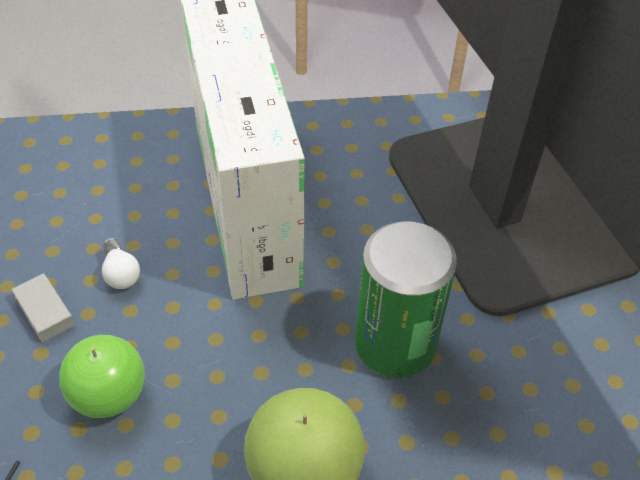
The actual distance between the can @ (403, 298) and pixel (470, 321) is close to 14 centimetres.
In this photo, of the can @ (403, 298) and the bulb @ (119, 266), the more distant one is the bulb.
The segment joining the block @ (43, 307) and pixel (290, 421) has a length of 25 centimetres.
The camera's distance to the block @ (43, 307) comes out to 69 centimetres.
